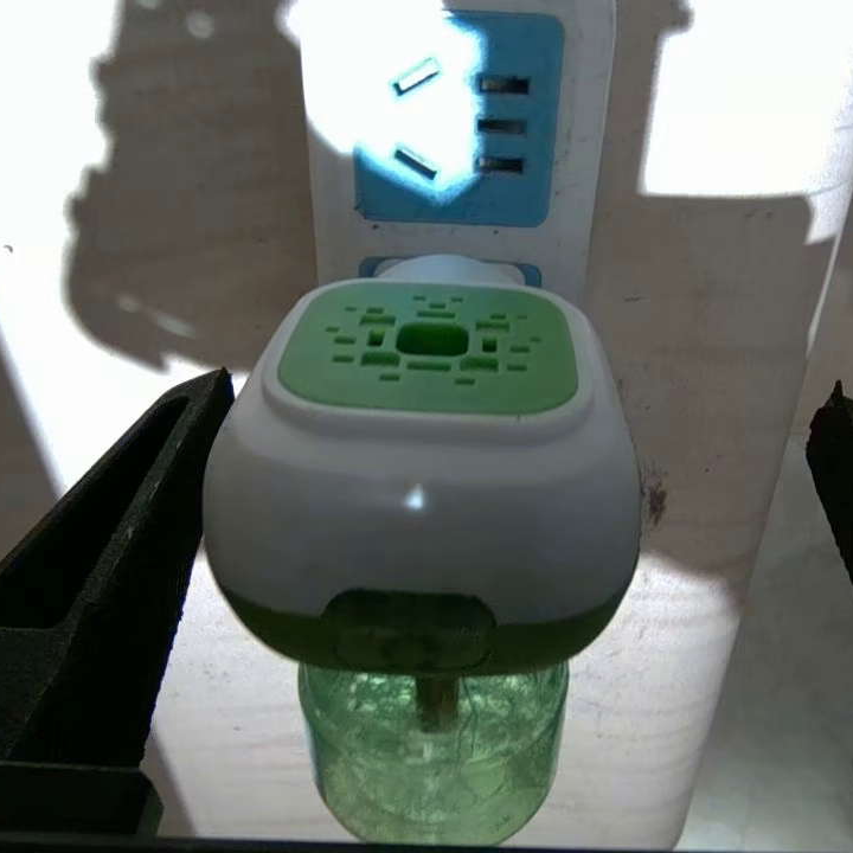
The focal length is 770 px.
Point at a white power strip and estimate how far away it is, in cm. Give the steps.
Position in the image: (373, 43)
Edges: (309, 150), (600, 150)
Apparent size = 600 - 309 = 291 px
True size ≈ 5.0 cm
Distance = focal length · true size / apparent size = 770 · 5.0 / 291 = 13.2 cm
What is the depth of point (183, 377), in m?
0.19
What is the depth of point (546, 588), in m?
0.08
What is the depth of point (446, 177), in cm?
13.3
